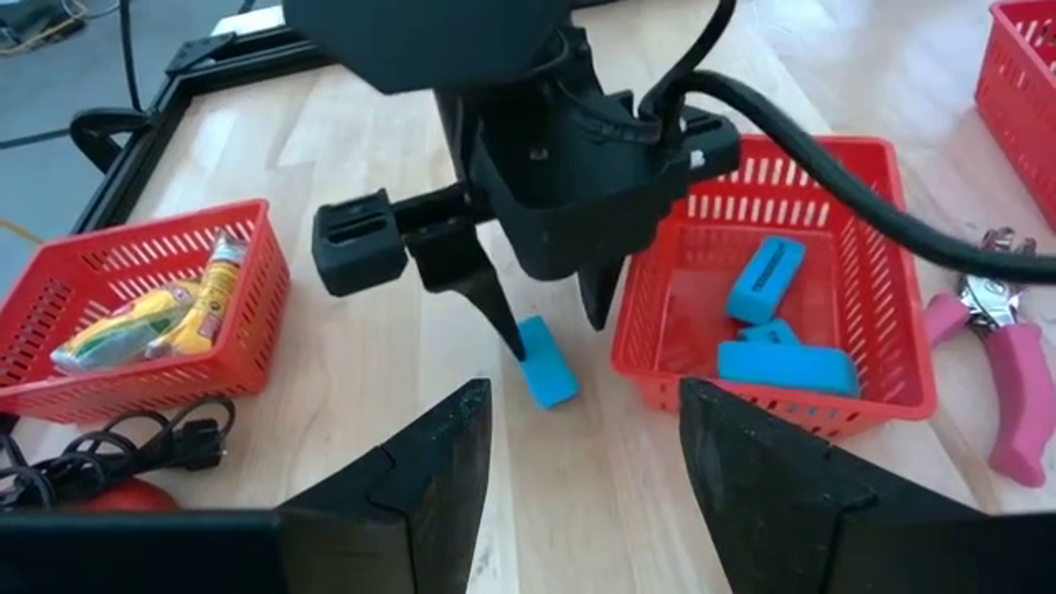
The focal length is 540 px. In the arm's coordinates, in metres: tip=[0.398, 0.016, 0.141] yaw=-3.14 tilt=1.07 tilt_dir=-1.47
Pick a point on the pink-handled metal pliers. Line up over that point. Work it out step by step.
Pink-handled metal pliers: pixel (984, 307)
Spot straight below the gripper: (621, 578)
Gap right in the image ≈ 0.180 m
Gap up in the image ≈ 0.103 m
Image right, in the arm's axes = (cos(yaw), sin(yaw)) = (cos(-3.14), sin(-3.14)) = (-1.000, -0.002)
Image up, in the arm's axes = (-sin(yaw), cos(yaw)) = (0.002, -1.000)
Move = gap right × image right + gap up × image up = 0.180 × (-1.000, -0.002) + 0.103 × (0.002, -1.000) = (-0.180, -0.103) m
Goal = tip + move = (0.398, 0.016) + (-0.180, -0.103) = (0.218, -0.087) m
Length of the move = √((-0.180)² + (-0.103)²) = 0.207 m
Lined up already (within 0.02 m)? 0.207 ≥ 0.02, so no
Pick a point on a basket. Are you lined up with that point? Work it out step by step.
Basket: pixel (93, 269)
Spot straight below the gripper: (621, 578)
Gap right in the image ≈ -0.314 m
Gap up in the image ≈ 0.179 m
Image right, in the arm's axes = (cos(yaw), sin(yaw)) = (cos(-3.14), sin(-3.14)) = (-1.000, -0.002)
Image up, in the arm's axes = (-sin(yaw), cos(yaw)) = (0.002, -1.000)
Move = gap right × image right + gap up × image up = -0.314 × (-1.000, -0.002) + 0.179 × (0.002, -1.000) = (0.314, -0.178) m
Goal = tip + move = (0.398, 0.016) + (0.314, -0.178) = (0.712, -0.162) m
Length of the move = √(0.314² + (-0.178)²) = 0.361 m
Lined up (within 0.02 m)? 0.361 ≥ 0.02, so no
